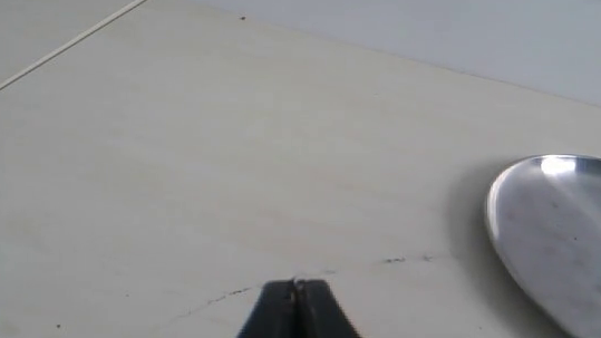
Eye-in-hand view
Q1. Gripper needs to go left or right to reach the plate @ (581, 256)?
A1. right

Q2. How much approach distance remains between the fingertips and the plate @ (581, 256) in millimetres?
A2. 265 millimetres

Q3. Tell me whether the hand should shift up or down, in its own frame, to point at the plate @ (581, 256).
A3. down

